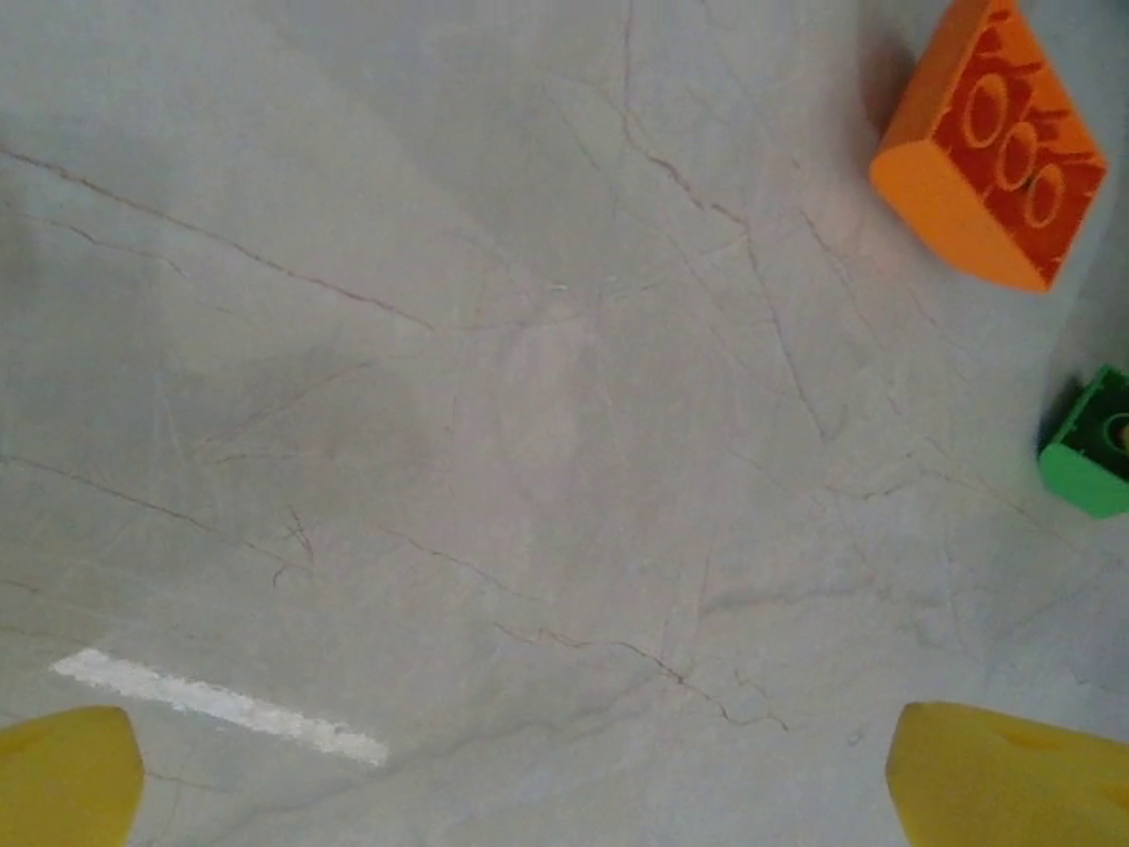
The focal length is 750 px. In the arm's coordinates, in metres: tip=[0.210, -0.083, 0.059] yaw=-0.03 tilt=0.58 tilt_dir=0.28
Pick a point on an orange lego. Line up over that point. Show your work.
Orange lego: pixel (990, 167)
Spot straight below the gripper: (371, 603)
Error right in the image ~ 0.128 m
Error up in the image ~ 0.075 m
Image right, in the arm's axes = (cos(yaw), sin(yaw)) = (cos(-0.03), sin(-0.03)) = (1.000, -0.030)
Image up, in the arm's axes = (-sin(yaw), cos(yaw)) = (0.030, 1.000)
Move = error right * image right + error up * image up = 0.128 * (1.000, -0.030) + 0.075 * (0.030, 1.000) = (0.130, 0.071) m
Goal = tip + move = (0.210, -0.083) + (0.130, 0.071) = (0.340, -0.012) m
Distance to move = sqrt(0.130**2 + 0.071**2) = 0.148 m
Already lined up (within 0.02 m)? 0.148 >= 0.02, so no
